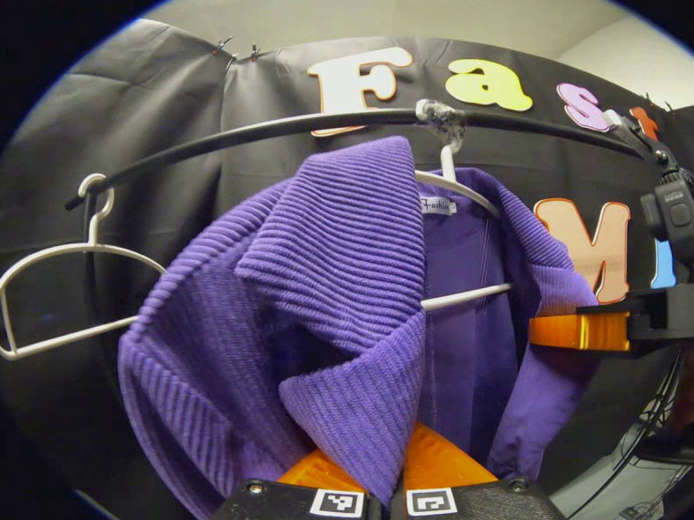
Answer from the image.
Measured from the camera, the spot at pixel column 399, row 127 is 55 centimetres away.
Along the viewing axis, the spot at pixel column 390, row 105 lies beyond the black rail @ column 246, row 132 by 35 centimetres.
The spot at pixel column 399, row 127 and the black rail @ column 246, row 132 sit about 45 centimetres from each other.
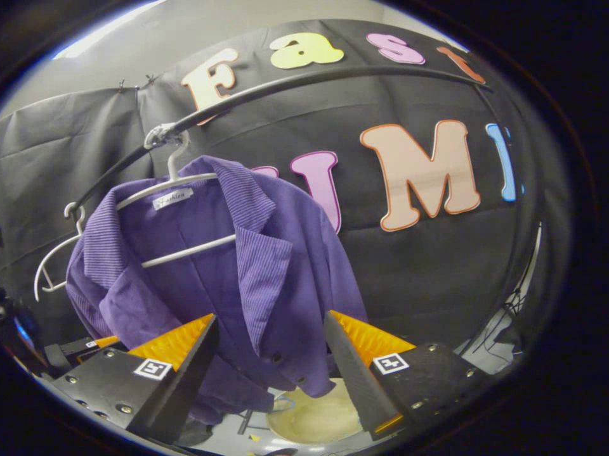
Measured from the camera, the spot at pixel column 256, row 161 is 54 centimetres away.
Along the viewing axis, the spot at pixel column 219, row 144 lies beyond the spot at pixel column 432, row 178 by 11 centimetres.
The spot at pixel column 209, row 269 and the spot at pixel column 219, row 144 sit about 51 centimetres from each other.
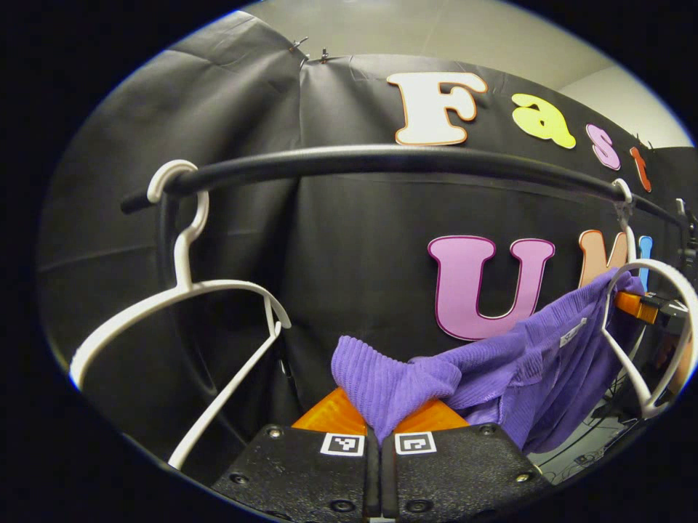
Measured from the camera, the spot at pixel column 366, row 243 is 47 centimetres away.
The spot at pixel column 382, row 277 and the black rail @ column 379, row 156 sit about 39 centimetres from each other.
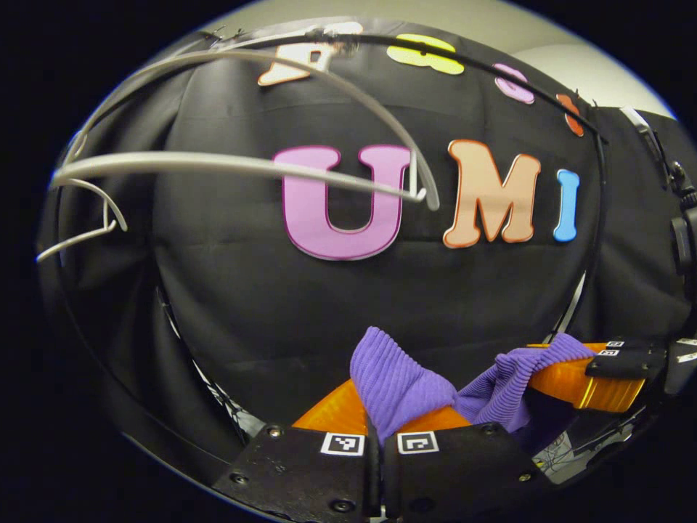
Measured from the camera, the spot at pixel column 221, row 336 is 53 centimetres away.
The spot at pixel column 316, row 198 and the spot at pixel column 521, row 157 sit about 53 centimetres from each other.
